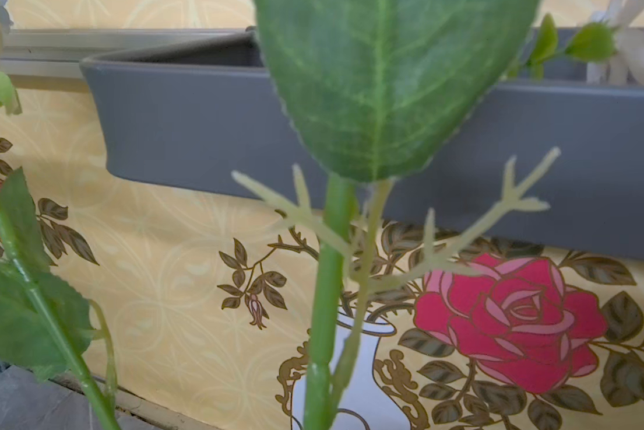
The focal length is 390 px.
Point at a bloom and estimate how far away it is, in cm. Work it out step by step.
Position in the image: (516, 321)
Endpoints: (456, 275), (595, 369)
Size in pixels = sqrt((595 - 456)^2 + (369 - 275)^2) = 168 px
Actual size ≈ 11.4 cm
Distance from the camera = focal length * actual size / size in pixels = 390 * 11.4 / 168 = 26.5 cm
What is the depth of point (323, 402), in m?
0.083
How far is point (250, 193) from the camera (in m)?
0.121
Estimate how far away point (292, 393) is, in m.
0.415
